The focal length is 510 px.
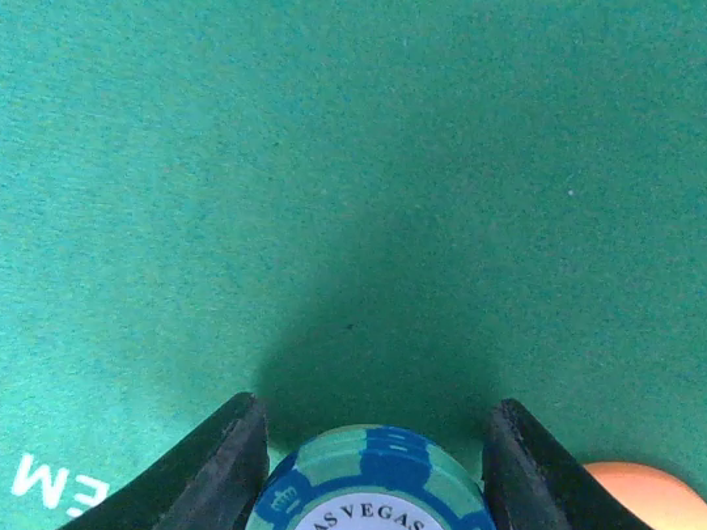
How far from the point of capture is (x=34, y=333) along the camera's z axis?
3.90 inches

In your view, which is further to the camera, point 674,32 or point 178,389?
point 178,389

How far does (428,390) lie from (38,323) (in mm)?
74

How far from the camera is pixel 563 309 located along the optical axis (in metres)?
0.090

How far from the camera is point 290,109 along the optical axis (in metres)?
0.084

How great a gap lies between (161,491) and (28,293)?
55 millimetres

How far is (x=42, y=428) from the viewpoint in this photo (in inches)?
4.14

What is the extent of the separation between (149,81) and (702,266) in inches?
3.90

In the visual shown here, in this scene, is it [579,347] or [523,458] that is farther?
[579,347]

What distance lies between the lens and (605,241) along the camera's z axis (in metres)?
0.086

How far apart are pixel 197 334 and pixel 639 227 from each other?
8.1 cm

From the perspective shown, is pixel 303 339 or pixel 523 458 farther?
pixel 303 339

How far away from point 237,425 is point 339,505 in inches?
0.77

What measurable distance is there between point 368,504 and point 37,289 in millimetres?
71

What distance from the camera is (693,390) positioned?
0.305 ft

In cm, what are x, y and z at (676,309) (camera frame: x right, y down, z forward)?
(5.7, 0.8, 8.9)

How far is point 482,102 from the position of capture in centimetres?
8.1

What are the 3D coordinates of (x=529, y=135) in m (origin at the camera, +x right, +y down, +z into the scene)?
(0.029, -0.021, 0.082)

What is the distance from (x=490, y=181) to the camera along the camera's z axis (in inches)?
3.33

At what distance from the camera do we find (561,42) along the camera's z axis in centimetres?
7.8

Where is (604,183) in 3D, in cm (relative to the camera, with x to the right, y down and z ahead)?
(4.2, -1.4, 8.3)
